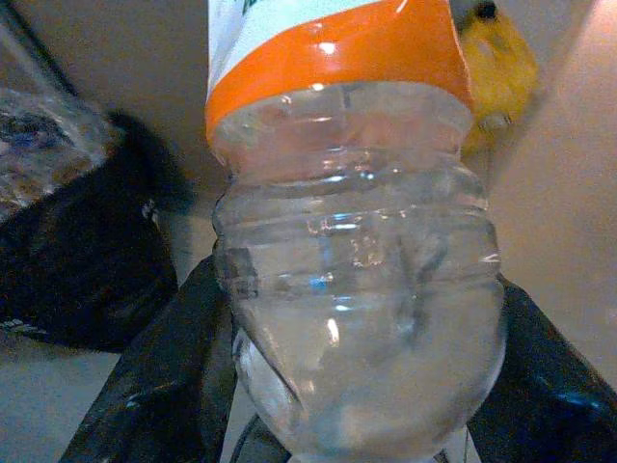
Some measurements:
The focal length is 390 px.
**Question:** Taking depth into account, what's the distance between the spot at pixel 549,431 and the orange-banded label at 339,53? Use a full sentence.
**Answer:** The direct distance between the spot at pixel 549,431 and the orange-banded label at 339,53 works out to 2.7 in.

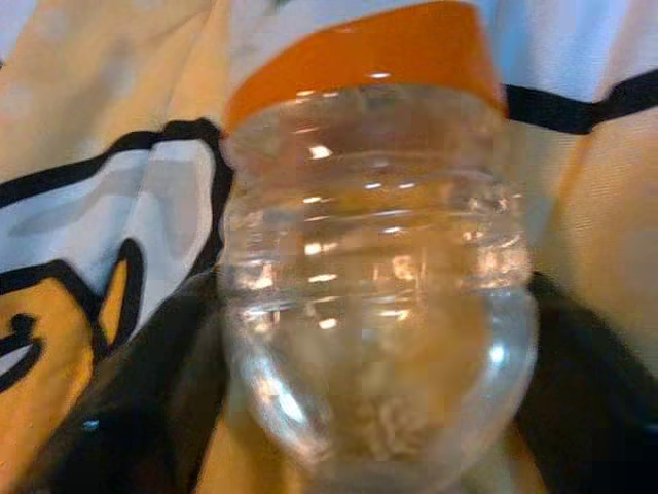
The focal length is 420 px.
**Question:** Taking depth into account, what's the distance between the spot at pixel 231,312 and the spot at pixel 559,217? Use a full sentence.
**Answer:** The direct distance between the spot at pixel 231,312 and the spot at pixel 559,217 works out to 2.7 in.

